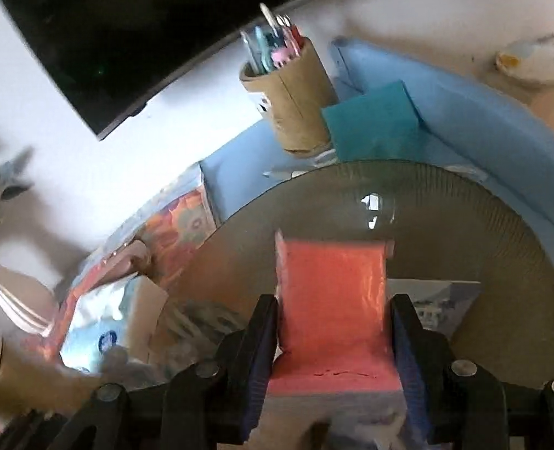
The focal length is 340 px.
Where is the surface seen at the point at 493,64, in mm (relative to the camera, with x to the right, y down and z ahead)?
(481, -372, 591)

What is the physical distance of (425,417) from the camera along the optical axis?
0.063 m

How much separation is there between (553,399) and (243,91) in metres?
0.528

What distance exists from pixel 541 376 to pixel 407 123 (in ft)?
0.945

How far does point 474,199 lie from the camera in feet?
0.605

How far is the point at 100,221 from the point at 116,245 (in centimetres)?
7.9

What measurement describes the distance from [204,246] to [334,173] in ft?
0.402

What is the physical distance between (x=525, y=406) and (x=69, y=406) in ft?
0.617

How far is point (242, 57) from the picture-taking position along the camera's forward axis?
0.465m

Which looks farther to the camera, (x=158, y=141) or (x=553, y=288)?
(x=158, y=141)

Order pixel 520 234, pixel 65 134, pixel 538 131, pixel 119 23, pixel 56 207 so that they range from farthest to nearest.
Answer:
pixel 56 207, pixel 65 134, pixel 119 23, pixel 538 131, pixel 520 234

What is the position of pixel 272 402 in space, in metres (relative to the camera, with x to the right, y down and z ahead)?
(-0.006, 0.102, 0.176)

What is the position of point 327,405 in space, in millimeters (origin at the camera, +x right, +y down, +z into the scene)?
(25, 103, 172)

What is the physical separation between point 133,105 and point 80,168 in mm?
197

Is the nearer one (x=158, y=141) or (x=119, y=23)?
(x=119, y=23)

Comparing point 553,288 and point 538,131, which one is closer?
point 553,288

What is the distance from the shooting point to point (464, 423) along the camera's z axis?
0.173ft

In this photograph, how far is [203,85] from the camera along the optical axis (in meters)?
0.477

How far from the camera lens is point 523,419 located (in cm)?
5.5

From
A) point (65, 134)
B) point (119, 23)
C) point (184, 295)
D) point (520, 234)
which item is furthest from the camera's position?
point (65, 134)

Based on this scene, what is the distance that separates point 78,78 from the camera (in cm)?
32.7

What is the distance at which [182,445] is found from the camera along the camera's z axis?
0.055 meters

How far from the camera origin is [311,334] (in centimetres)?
10.7
